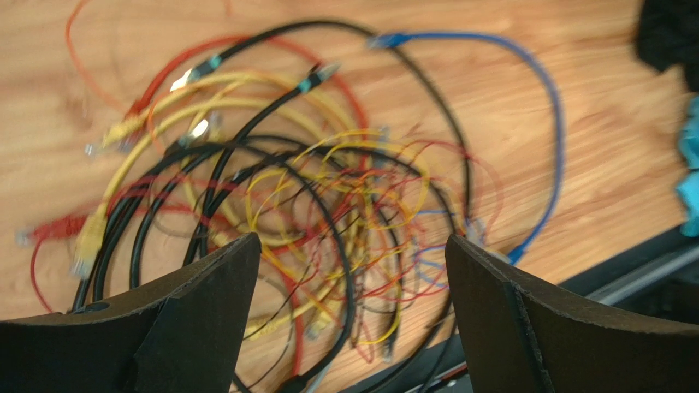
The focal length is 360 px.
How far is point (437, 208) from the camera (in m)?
0.350
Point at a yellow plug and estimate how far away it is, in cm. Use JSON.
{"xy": [88, 243], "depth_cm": 24.4}
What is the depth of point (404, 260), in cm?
33.3
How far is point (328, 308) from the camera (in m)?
0.299
